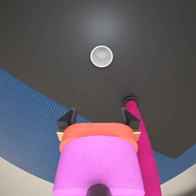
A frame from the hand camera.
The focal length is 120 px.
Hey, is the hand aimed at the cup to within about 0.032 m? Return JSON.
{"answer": true}
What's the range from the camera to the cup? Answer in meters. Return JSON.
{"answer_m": 0.503}
